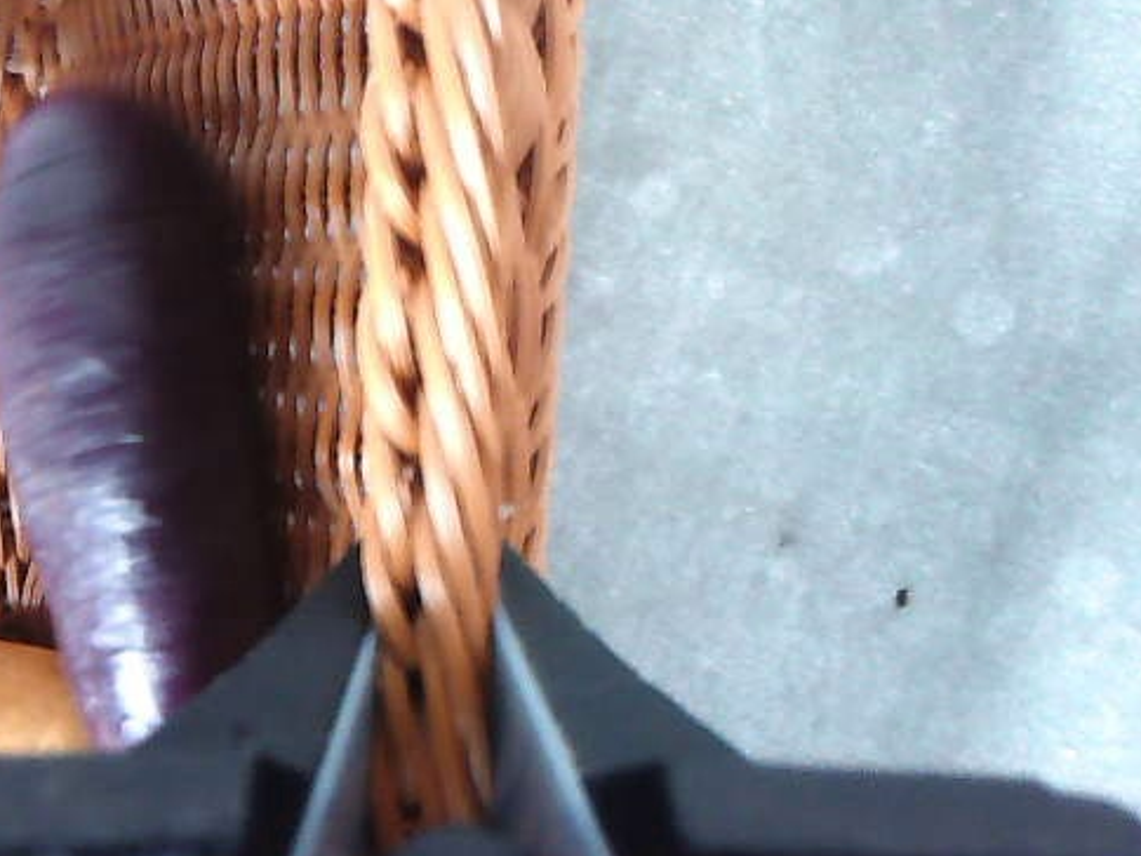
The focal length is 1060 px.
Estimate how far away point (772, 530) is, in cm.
22.9
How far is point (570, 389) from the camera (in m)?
0.253
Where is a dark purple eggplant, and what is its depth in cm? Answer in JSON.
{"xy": [125, 400], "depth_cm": 18.4}
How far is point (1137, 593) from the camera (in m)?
0.200
